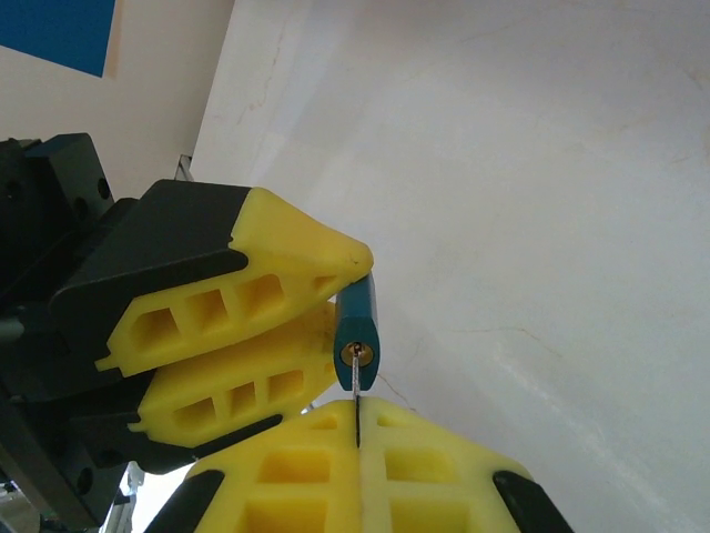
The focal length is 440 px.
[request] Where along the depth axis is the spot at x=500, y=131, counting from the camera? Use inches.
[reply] 8.1 in
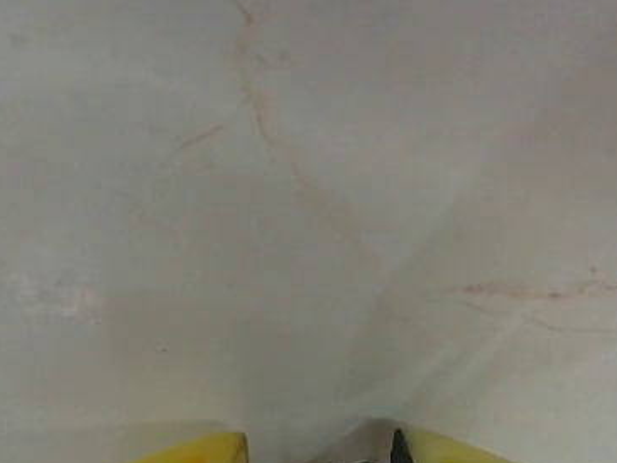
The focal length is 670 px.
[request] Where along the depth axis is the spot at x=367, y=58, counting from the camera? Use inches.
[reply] 3.1 in
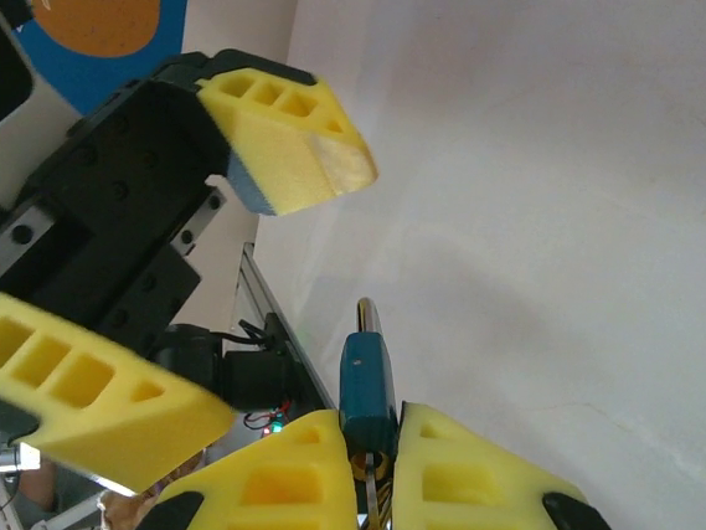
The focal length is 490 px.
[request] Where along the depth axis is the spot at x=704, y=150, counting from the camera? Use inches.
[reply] 6.1 in
